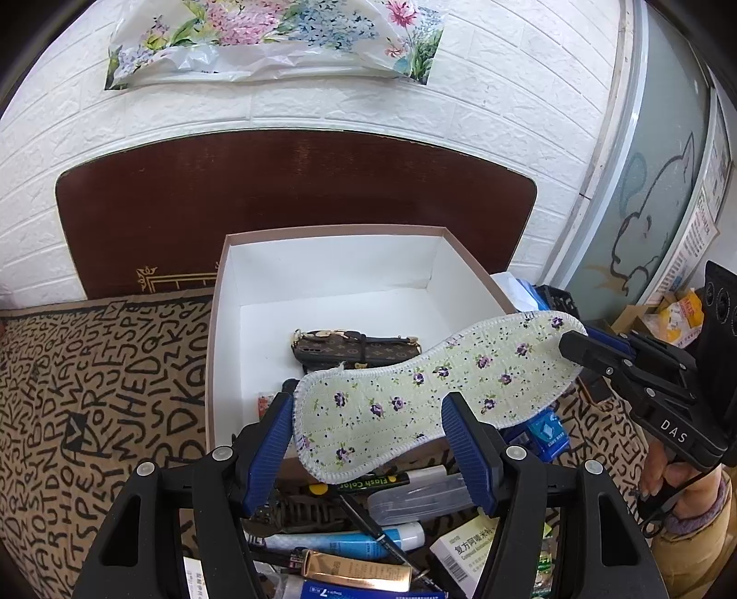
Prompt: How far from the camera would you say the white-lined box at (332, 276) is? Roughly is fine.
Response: 0.40m

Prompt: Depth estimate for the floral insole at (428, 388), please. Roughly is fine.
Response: 0.18m

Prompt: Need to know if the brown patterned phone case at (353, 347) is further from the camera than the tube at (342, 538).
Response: Yes

